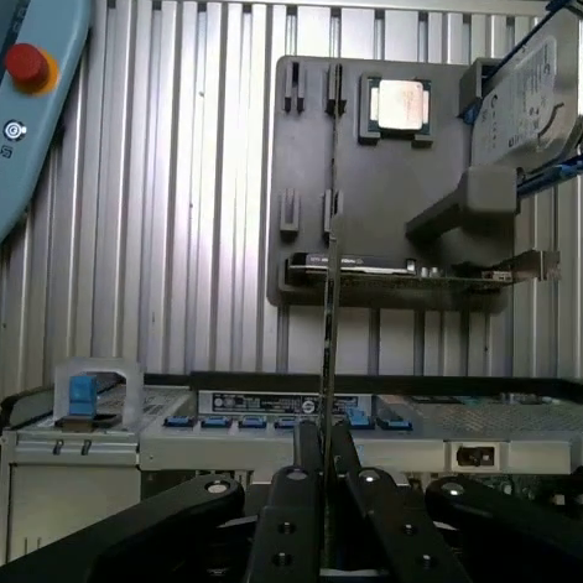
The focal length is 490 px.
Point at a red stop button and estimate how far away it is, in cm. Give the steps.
Pixel: (25, 61)
Edges: (11, 77), (43, 56)
Size in pixels = √((43 - 11)² + (77 - 56)²) = 38 px
Real size ≈ 2.9 cm
Distance from the camera = focal length · real size / size in pixels = 490 · 2.9 / 38 = 37.4 cm
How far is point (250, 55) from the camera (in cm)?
43.2
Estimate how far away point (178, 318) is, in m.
0.42
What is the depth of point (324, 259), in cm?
34.5
